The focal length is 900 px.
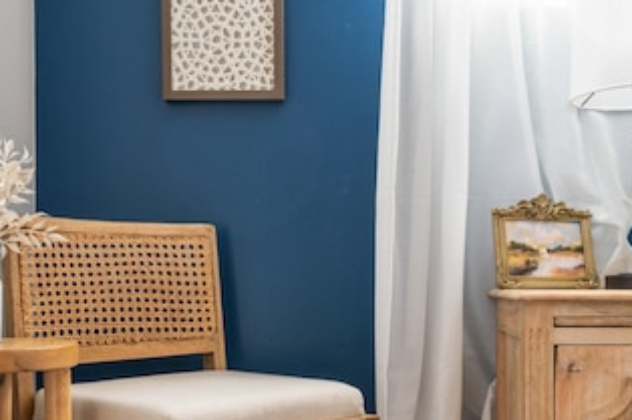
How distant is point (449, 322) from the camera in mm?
1787

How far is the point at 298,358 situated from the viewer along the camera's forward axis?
205 centimetres

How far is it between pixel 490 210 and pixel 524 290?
1.10 feet

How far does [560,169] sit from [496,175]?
145 millimetres

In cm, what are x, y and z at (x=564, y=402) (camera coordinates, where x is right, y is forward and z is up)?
(44, 154, -34)

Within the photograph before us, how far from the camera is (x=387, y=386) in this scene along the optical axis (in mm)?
1757

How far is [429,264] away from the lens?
1.84 meters

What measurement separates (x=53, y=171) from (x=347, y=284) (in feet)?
2.37

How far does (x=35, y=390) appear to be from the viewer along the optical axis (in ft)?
5.51

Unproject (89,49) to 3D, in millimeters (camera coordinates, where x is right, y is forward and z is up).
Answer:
(-519, 2133, 368)

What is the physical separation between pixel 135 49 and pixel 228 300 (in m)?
0.62

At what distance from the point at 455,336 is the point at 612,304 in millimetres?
350

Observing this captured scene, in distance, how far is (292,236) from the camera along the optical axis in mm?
2073

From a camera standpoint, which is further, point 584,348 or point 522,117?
point 522,117

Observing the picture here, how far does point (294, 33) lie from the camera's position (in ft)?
6.91

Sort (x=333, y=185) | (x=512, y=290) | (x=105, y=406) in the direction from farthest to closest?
1. (x=333, y=185)
2. (x=512, y=290)
3. (x=105, y=406)

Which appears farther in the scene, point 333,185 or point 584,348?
point 333,185

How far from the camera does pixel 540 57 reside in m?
2.03

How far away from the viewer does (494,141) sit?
6.62 feet

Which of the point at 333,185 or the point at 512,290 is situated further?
the point at 333,185

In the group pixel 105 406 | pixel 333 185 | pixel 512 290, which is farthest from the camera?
pixel 333 185

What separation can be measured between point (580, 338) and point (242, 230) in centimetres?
85

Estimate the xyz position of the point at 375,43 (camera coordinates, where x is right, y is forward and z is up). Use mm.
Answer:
(139, 2097, 383)
